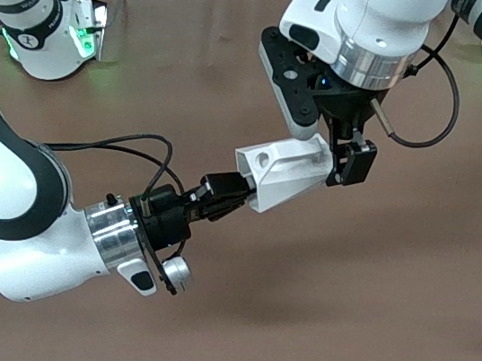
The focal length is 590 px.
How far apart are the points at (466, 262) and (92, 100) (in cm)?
86.5
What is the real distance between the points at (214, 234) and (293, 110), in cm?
63.1
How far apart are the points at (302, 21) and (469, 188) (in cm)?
74.0
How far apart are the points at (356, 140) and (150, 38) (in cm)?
88.8
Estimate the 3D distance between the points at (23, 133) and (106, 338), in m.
0.501
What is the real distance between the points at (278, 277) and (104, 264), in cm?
47.3
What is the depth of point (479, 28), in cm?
52.7
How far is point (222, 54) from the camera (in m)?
1.310
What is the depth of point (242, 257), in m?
1.147
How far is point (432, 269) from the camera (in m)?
1.130
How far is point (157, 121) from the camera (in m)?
1.257
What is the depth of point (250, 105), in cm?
125.6
